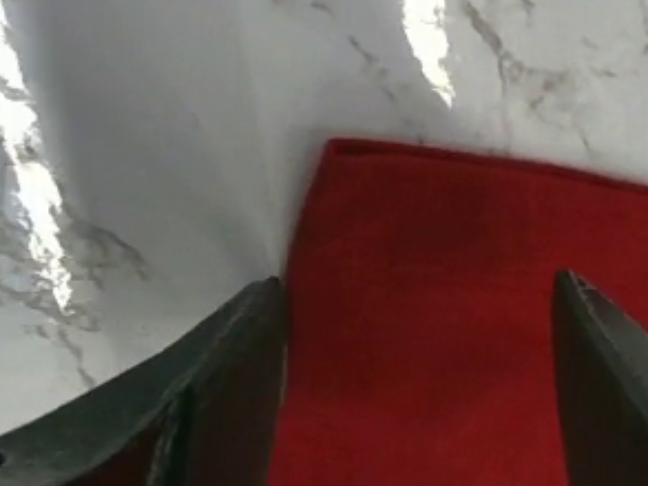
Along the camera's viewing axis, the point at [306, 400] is 16.8 cm out.
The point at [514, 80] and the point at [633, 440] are 7.6 cm apart.
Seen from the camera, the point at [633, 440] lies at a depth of 8.6 cm.
